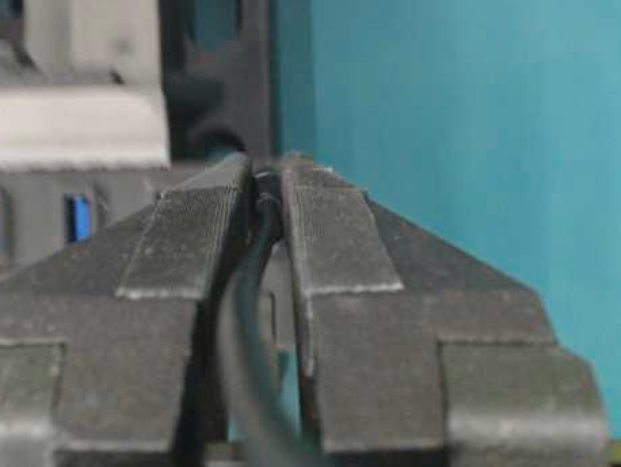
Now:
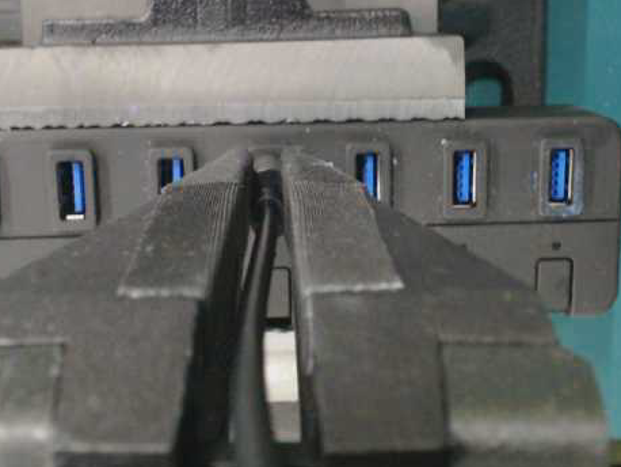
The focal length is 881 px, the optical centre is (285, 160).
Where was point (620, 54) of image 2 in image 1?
[347, 126]
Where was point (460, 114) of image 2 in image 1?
[166, 164]
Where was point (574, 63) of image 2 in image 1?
[306, 133]
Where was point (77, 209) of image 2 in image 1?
out of view
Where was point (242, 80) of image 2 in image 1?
out of view
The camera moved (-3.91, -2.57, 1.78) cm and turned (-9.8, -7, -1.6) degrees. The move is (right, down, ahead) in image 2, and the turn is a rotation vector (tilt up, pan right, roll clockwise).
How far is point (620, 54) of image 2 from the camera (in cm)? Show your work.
Match in image 1: (347, 126)
Lens distortion: small
With the camera's turn undone = (347, 126) rotated by (9.8, 7, 1.6) degrees = (463, -26)
Disparity in x = 463 - 620 = -157 px
Pixels from centre = 463 - 285 = 178 px
Depth = (focal length × move right - pixels from centre × move ahead) / disparity = (881 × (-3.91) - 178 × 1.78) / (-157) = (-3444.71 - 316.84) / (-157) = -3761.55 / (-157) = 24.0 cm
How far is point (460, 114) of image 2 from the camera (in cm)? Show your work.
Match in image 1: (166, 164)
Lens distortion: small
With the camera's turn undone = (166, 164) rotated by (9.8, 7, 1.6) degrees = (276, 11)
Disparity in x = 276 - 460 = -184 px
Pixels from centre = 276 - 285 = -9 px
Depth = (focal length × move right - pixels from centre × move ahead) / disparity = (881 × (-3.91) - (-9) × 1.78) / (-184) = (-3444.71 - (-16.02)) / (-184) = -3428.69 / (-184) = 18.6 cm
